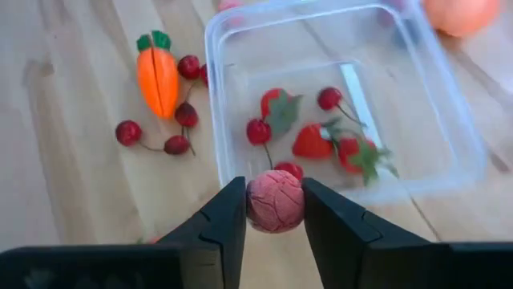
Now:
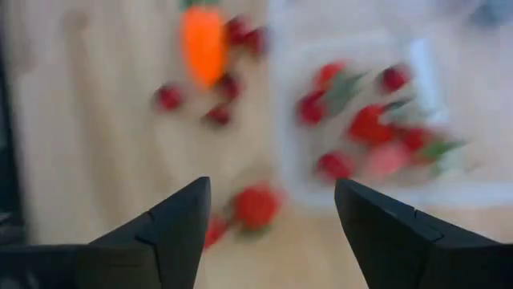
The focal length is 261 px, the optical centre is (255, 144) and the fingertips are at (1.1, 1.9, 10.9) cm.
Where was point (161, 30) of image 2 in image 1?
[121, 71]
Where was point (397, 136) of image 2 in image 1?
[335, 149]
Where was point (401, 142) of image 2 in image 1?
[339, 155]
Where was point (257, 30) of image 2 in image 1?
[206, 67]
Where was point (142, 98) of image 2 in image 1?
[103, 134]
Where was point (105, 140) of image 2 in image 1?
[68, 177]
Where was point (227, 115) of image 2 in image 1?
[185, 142]
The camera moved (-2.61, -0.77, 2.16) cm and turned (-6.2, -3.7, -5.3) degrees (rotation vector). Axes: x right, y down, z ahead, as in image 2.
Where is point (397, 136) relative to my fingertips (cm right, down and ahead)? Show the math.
Same point in image 1: (335, 149)
Lens distortion: small
Without the rotation = (335, 149) rotated by (6.2, 3.7, 5.3) degrees = (355, 129)
Disparity in x = 355 − 397 = -42 px
Pixels from centre = 355 − 255 = 100 px
Depth = (focal length × move right − pixels from centre × move ahead) ÷ disparity = (261 × (-2.61) − 100 × 2.16) ÷ (-42) = (-681.21 − 216) ÷ (-42) = -897.21 ÷ (-42) = 21.4 cm
Right of the camera ≈ 11.8 cm
Down from the camera ≈ -0.7 cm
From the fingertips = (right, down, depth) − fingertips = (11.8, -0.7, 21.4) − (1.1, 1.9, 10.9) = (10.7, -2.6, 10.5) cm
If I closed now, would that point be between the fingertips? no
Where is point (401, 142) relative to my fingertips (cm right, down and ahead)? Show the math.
Same point in image 1: (339, 155)
Lens distortion: small
Without the rotation = (339, 155) rotated by (6.2, 3.7, 5.3) degrees = (358, 135)
Disparity in x = 358 − 401 = -43 px
Pixels from centre = 358 − 255 = 103 px
Depth = (focal length × move right − pixels from centre × move ahead) ÷ disparity = (261 × (-2.61) − 103 × 2.16) ÷ (-43) = (-681.21 − 222.48) ÷ (-43) = -903.69 ÷ (-43) = 21.0 cm
Right of the camera ≈ 11.9 cm
Down from the camera ≈ -0.2 cm
From the fingertips = (right, down, depth) − fingertips = (11.9, -0.2, 21.0) − (1.1, 1.9, 10.9) = (10.8, -2.1, 10.1) cm
If I closed now, would that point be between the fingertips? no
